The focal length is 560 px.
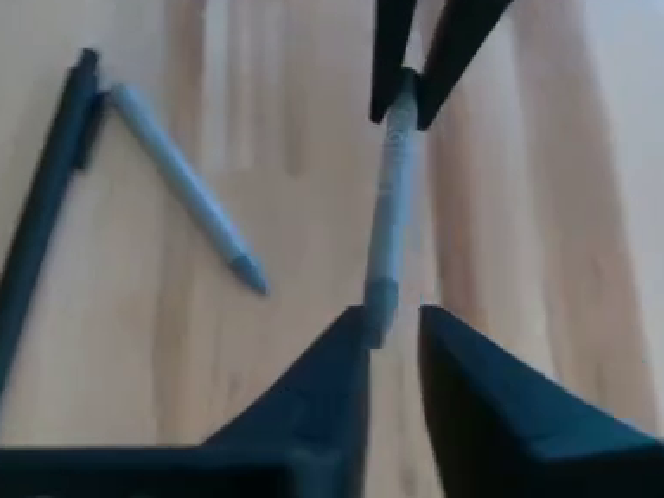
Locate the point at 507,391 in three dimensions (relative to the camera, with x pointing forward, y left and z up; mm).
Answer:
(70, -22, -18)

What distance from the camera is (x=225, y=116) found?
0.665 feet

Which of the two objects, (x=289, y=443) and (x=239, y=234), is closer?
(x=289, y=443)

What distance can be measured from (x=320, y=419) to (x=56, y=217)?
0.147 metres

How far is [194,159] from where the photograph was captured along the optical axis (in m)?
0.196

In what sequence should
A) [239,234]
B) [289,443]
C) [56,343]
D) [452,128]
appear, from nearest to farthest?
[289,443]
[56,343]
[239,234]
[452,128]

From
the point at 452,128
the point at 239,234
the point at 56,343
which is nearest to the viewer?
the point at 56,343

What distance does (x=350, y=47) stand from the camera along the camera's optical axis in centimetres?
22.2

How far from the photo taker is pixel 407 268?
204 mm

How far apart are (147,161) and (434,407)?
0.459 feet

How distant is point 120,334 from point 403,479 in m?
0.102

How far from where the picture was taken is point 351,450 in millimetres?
65

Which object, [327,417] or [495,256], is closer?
[327,417]

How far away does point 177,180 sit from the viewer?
7.48 inches

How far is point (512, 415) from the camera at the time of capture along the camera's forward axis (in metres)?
0.064

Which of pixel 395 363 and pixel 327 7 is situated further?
pixel 327 7

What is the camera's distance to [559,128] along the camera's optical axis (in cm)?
23.5

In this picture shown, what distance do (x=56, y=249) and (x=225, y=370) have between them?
0.216ft

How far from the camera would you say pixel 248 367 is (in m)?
0.183

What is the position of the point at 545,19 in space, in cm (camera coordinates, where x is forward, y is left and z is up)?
(24.8, -9.7, 10.4)

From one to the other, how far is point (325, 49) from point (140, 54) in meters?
0.069

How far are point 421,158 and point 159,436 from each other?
0.134 m

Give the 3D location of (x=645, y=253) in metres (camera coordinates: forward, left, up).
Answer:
(0.228, -0.131, -0.002)
